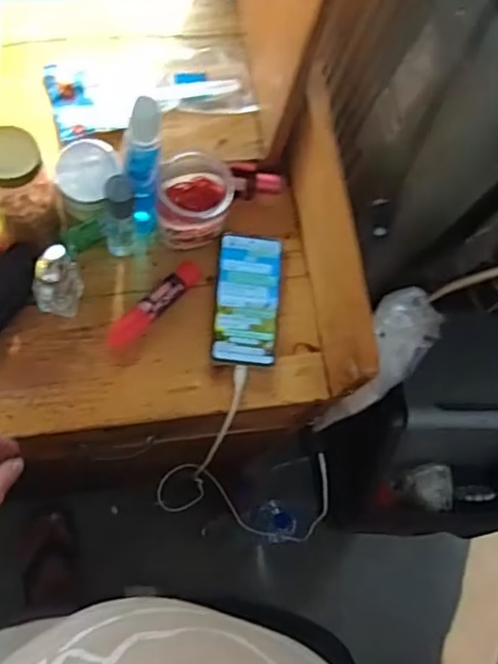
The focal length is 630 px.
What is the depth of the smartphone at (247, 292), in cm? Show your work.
Edges: (252, 237), (241, 366)
Actual size across the line of sight ~ 14.7 cm
Apparent size = sqrt((252 - 241)**2 + (366 - 237)**2) = 129 px
Depth = focal length * actual size / apparent size = 630 * 14.7 / 129 = 71.8 cm
